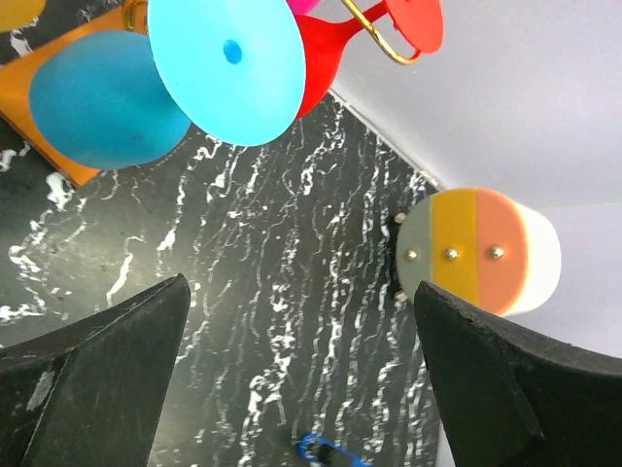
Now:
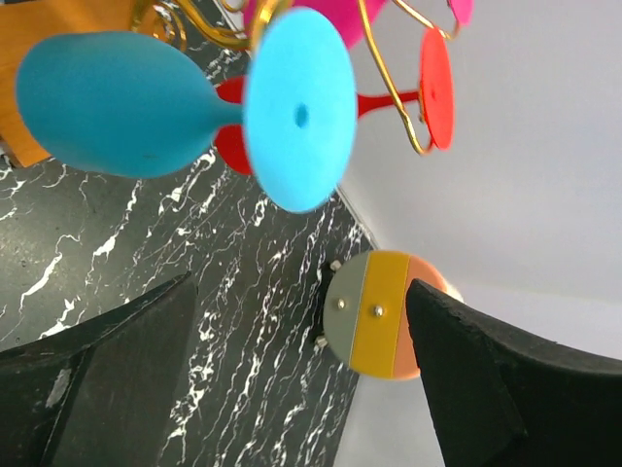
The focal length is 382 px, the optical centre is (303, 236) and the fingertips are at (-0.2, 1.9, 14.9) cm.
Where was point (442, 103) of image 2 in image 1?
[421, 3]
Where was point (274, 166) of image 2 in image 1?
[213, 109]
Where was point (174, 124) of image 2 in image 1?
[144, 100]
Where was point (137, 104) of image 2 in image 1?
[109, 92]
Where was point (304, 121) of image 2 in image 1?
[238, 56]
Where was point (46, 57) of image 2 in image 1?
[42, 78]
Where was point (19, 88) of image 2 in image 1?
[31, 110]
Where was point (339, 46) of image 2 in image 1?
out of view
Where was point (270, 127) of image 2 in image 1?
[193, 69]
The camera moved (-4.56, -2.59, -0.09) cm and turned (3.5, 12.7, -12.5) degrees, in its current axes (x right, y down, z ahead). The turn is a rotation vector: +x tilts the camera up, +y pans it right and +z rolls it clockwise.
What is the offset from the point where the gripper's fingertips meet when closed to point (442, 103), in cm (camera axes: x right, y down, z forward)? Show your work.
Same point in image 1: (421, 3)
Lens distortion: small
Corrected for the turn = (421, 3) rotated by (-3.5, -12.7, 12.5) degrees = (372, 64)
Disparity in x = 372 - 442 = -70 px
Pixels from centre = 372 - 303 = 69 px
Depth = (focal length * move right - pixels from centre * move ahead) / disparity = (382 * (-4.56) - 69 * (-0.09)) / (-70) = (-1741.92 - (-6.21)) / (-70) = -1735.71 / (-70) = 24.8 cm
Right of the camera = (x - centre x) * depth / focal length = (442 - 303) * 24.8 / 382 = 9.0 cm
Down from the camera = (y - centre y) * depth / focal length = (103 - 236) * 24.8 / 382 = -8.6 cm
Offset = (right, down, depth) - fingertips = (9.0, -8.6, 24.8) - (-0.2, 1.9, 14.9) = (9.2, -10.5, 9.9) cm
Between the fingers? no
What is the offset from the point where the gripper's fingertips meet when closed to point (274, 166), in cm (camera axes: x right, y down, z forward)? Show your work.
Same point in image 1: (213, 109)
Lens distortion: small
Corrected for the turn = (213, 109) rotated by (-3.5, -12.7, 12.5) degrees = (151, 100)
Disparity in x = 151 - 274 = -123 px
Pixels from centre = 151 - 303 = -152 px
Depth = (focal length * move right - pixels from centre * move ahead) / disparity = (382 * (-4.56) - (-152) * (-0.09)) / (-123) = (-1741.92 - 13.68) / (-123) = -1755.6 / (-123) = 14.3 cm
Right of the camera = (x - centre x) * depth / focal length = (274 - 303) * 14.3 / 382 = -1.1 cm
Down from the camera = (y - centre y) * depth / focal length = (166 - 236) * 14.3 / 382 = -2.6 cm
Offset = (right, down, depth) - fingertips = (-1.1, -2.6, 14.3) - (-0.2, 1.9, 14.9) = (-0.9, -4.5, -0.6) cm
Between the fingers? no
